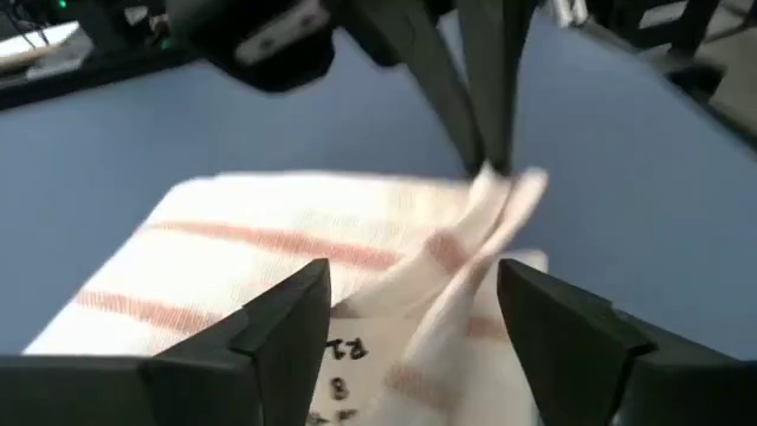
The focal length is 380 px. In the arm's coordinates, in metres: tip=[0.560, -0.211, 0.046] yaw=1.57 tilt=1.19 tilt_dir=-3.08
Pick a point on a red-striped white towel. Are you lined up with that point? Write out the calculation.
Red-striped white towel: at (411, 234)
Spot straight below the gripper: (424, 326)
Offset right in the image ≈ -0.002 m
Offset up in the image ≈ 0.041 m
Image right, in the arm's axes = (cos(yaw), sin(yaw)) = (cos(1.57), sin(1.57)) = (0.001, 1.000)
Image up, in the arm's axes = (-sin(yaw), cos(yaw)) = (-1.000, 0.001)
Move = offset right · image right + offset up · image up = -0.002 · (0.001, 1.000) + 0.041 · (-1.000, 0.001) = (-0.041, -0.002) m
Goal = tip + move = (0.560, -0.211) + (-0.041, -0.002) = (0.519, -0.213) m
Length of the move = √((-0.041)² + (-0.002)²) = 0.041 m
Lined up (within 0.02 m)? 0.041 ≥ 0.02, so no
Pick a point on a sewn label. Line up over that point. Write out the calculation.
Sewn label: at (367, 342)
Spot straight below the gripper: (424, 326)
Offset right in the image ≈ -0.020 m
Offset up in the image ≈ -0.001 m
Image right, in the arm's axes = (cos(yaw), sin(yaw)) = (cos(1.57), sin(1.57)) = (0.001, 1.000)
Image up, in the arm's axes = (-sin(yaw), cos(yaw)) = (-1.000, 0.001)
Move = offset right · image right + offset up · image up = -0.020 · (0.001, 1.000) + (-0.001) · (-1.000, 0.001) = (0.001, -0.020) m
Goal = tip + move = (0.560, -0.211) + (0.001, -0.020) = (0.561, -0.231) m
Length of the move = √(0.001² + (-0.020)²) = 0.02002 m
Lined up already (within 0.02 m)? 0.02002 ≥ 0.02, so no
